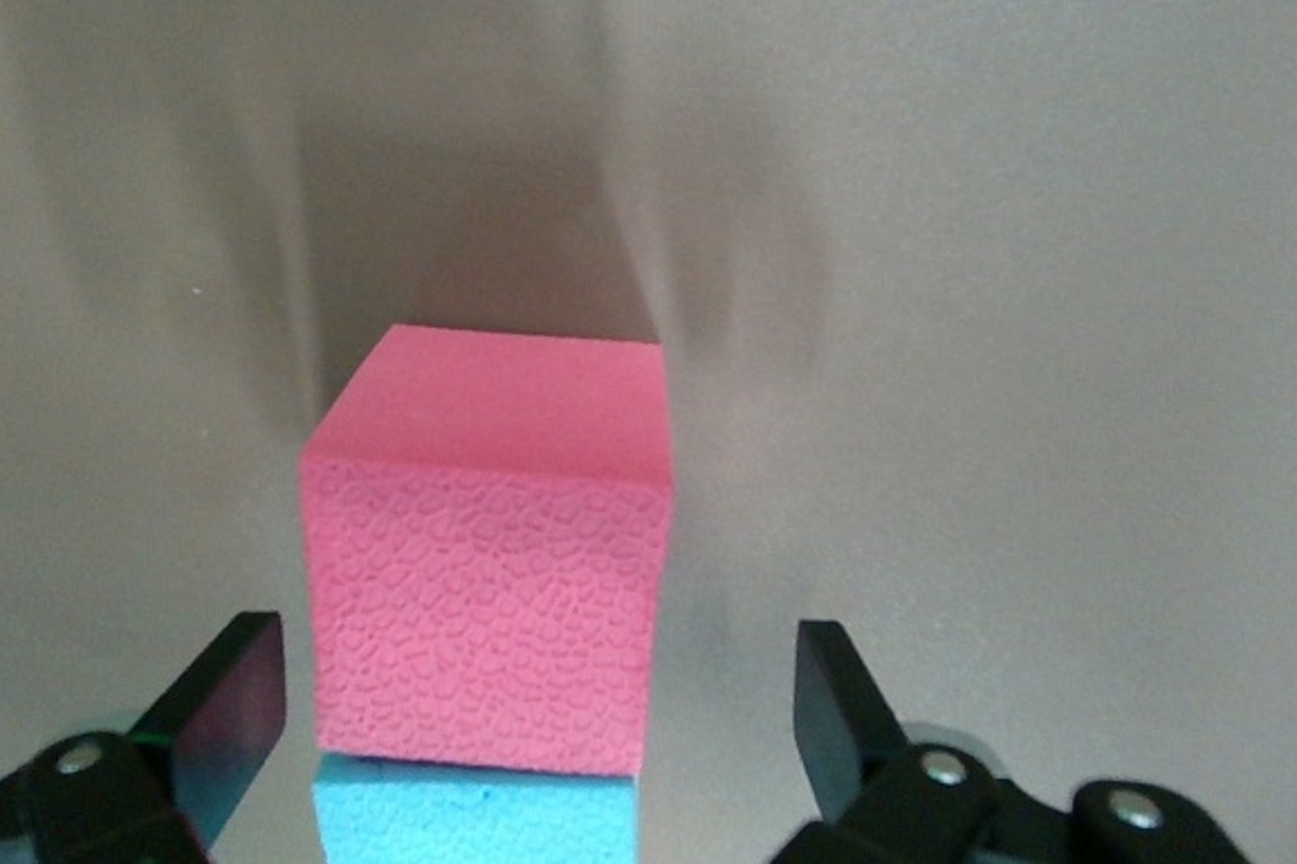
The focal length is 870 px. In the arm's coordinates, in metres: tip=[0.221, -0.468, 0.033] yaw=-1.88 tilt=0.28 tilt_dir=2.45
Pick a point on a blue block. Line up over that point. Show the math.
Blue block: pixel (382, 813)
Where the gripper would land: (542, 663)
Gap right in the picture ≈ -0.025 m
Gap up in the picture ≈ -0.014 m
Picture right, in the arm's axes = (cos(yaw), sin(yaw)) = (cos(-1.88), sin(-1.88)) = (-0.304, -0.953)
Picture up, in the arm's axes = (-sin(yaw), cos(yaw)) = (0.953, -0.304)
Move = gap right × picture right + gap up × picture up = -0.025 × (-0.304, -0.953) + (-0.014) × (0.953, -0.304) = (-0.006, 0.028) m
Goal = tip + move = (0.221, -0.468) + (-0.006, 0.028) = (0.215, -0.440) m
Distance to move = √((-0.006)² + 0.028²) = 0.029 m
Lined up before the move (within 0.02 m)? 0.029 ≥ 0.02, so no
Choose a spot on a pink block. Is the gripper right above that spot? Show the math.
Pink block: pixel (488, 483)
Where the gripper would land: (542, 663)
Gap right in the picture ≈ -0.003 m
Gap up in the picture ≈ 0.049 m
Picture right, in the arm's axes = (cos(yaw), sin(yaw)) = (cos(-1.88), sin(-1.88)) = (-0.304, -0.953)
Picture up, in the arm's axes = (-sin(yaw), cos(yaw)) = (0.953, -0.304)
Move = gap right × picture right + gap up × picture up = -0.003 × (-0.304, -0.953) + 0.049 × (0.953, -0.304) = (0.048, -0.012) m
Goal = tip + move = (0.221, -0.468) + (0.048, -0.012) = (0.269, -0.480) m
Distance to move = √(0.048² + (-0.012)²) = 0.049 m
Lined up (within 0.02 m)? 0.049 ≥ 0.02, so no
